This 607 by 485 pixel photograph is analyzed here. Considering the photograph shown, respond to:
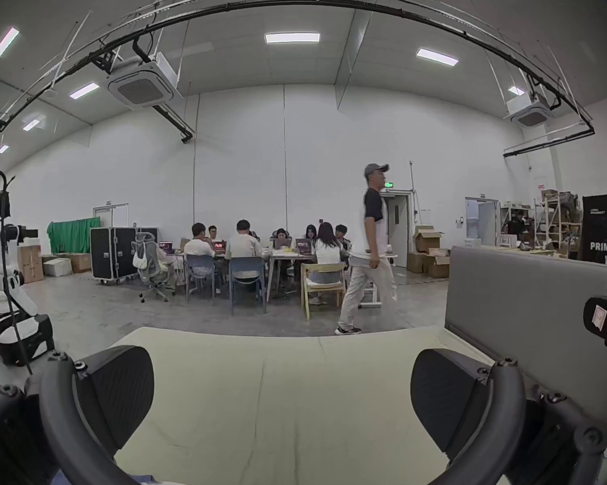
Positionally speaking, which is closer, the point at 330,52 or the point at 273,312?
the point at 273,312

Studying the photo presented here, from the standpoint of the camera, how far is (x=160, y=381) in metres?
0.73

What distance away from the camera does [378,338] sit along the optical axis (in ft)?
3.98

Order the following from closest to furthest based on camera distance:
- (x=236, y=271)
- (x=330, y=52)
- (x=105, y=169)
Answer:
(x=236, y=271) < (x=330, y=52) < (x=105, y=169)

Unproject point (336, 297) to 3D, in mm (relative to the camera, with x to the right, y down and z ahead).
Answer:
(547, 916, 3740)

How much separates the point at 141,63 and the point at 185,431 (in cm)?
375.1

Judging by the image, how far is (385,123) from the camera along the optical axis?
6.02 m

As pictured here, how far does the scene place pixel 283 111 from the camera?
5.84 meters

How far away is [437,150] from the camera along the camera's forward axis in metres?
6.16

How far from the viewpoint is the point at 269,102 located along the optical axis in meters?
5.80

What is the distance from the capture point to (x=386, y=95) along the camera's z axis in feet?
19.59

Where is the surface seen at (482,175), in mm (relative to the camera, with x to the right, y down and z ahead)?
(6368, -2311, 6331)

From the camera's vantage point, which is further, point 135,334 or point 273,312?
point 273,312

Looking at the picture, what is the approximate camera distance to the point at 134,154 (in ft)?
18.33

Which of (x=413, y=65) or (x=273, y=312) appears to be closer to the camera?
(x=273, y=312)

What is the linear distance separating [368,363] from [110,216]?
812.4 centimetres

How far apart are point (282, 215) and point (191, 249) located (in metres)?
3.13

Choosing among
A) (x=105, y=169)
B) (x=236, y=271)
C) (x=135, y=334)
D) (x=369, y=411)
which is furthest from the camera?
(x=105, y=169)

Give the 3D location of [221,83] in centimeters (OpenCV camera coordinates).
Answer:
(-228.0, -463.9, 534.5)

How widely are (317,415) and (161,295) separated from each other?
3.69m

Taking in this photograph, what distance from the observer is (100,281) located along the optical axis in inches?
160.91

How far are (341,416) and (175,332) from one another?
111.6cm

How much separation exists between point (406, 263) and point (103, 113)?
1112.8 cm
